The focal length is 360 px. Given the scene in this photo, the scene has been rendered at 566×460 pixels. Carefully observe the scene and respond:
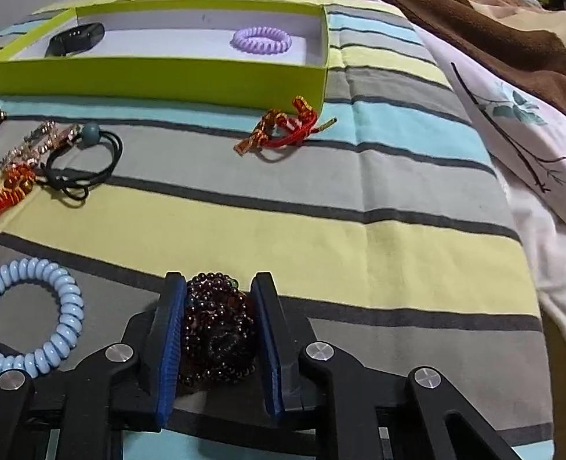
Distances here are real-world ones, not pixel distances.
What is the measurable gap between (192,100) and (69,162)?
0.089 meters

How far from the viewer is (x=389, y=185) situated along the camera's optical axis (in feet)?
0.596

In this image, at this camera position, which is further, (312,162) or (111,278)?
(312,162)

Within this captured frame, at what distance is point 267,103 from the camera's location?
21.3cm

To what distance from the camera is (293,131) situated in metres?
0.191

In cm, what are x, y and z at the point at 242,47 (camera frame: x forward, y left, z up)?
(27.2, 3.0, 15.3)

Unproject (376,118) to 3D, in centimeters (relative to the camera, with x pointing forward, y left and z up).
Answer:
(21.9, -6.3, 7.0)

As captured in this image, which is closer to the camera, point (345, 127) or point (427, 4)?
point (345, 127)

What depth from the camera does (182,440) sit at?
0.097m

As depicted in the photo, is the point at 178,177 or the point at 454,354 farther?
the point at 178,177

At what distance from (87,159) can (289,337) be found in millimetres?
158

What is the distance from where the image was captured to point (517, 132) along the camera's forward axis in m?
0.354

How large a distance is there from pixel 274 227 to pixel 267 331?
75 mm

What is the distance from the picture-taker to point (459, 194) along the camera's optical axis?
182mm

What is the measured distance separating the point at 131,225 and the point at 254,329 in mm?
81

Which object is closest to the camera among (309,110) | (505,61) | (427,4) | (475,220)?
(475,220)

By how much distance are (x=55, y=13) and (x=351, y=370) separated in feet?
1.906

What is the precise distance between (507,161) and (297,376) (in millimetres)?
427

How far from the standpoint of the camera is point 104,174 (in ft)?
0.548

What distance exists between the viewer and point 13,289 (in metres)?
0.119

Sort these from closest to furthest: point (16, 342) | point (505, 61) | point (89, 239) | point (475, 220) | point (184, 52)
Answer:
point (16, 342) < point (89, 239) < point (475, 220) < point (184, 52) < point (505, 61)

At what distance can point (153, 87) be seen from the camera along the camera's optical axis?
0.210m

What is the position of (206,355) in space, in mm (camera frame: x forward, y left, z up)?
(105, 22, -39)
